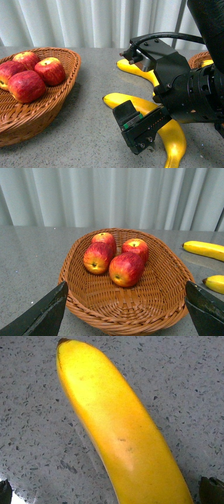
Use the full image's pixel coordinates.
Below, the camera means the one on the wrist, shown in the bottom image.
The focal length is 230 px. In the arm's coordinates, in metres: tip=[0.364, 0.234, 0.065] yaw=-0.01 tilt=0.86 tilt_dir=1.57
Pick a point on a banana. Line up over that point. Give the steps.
Banana: at (126, 447)
Where the gripper would land: (92, 492)
Gap right in the picture ≈ 0.014 m
Gap up in the picture ≈ 0.017 m
Picture right, in the arm's axes = (cos(yaw), sin(yaw)) = (cos(-0.01), sin(-0.01)) = (1.000, -0.010)
Picture up, in the arm's axes = (-sin(yaw), cos(yaw)) = (0.010, 1.000)
Move = gap right * picture right + gap up * picture up = 0.014 * (1.000, -0.010) + 0.017 * (0.010, 1.000) = (0.014, 0.017) m
Target = tip + move = (0.364, 0.234) + (0.014, 0.017) = (0.378, 0.251) m
Distance to move = sqrt(0.014^2 + 0.017^2) = 0.022 m
Lined up already (within 0.02 m)? 0.022 >= 0.02, so no
